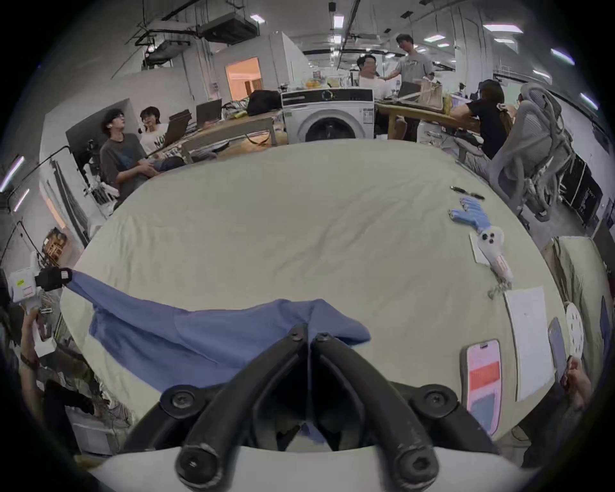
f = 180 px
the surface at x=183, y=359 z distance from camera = 0.190 meters
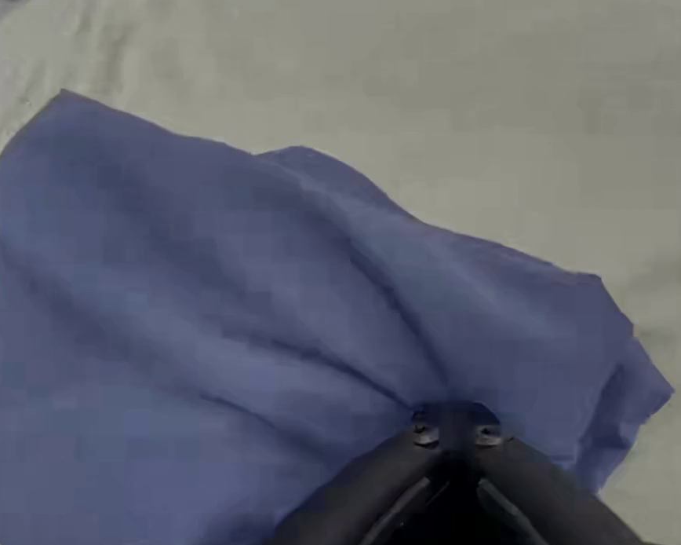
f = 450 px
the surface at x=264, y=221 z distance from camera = 0.200 meters
